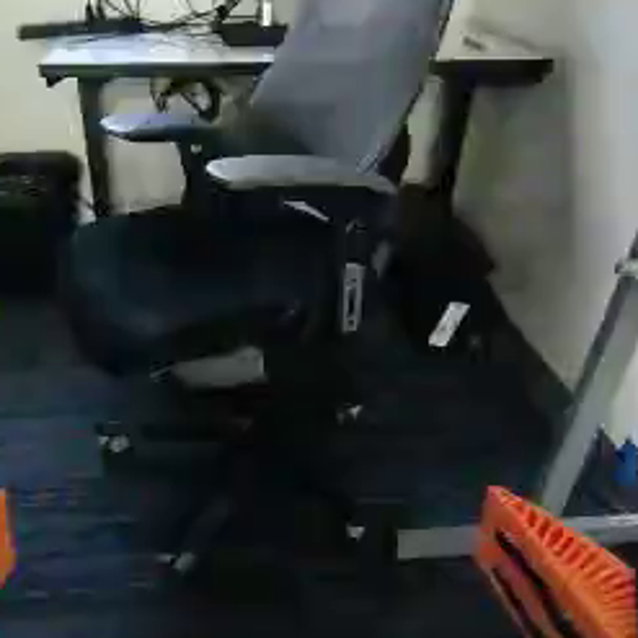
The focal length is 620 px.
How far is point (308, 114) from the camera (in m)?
0.991
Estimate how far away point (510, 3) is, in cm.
169.3
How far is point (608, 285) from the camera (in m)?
1.358
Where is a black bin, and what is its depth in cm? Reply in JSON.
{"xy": [19, 197], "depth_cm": 187.8}
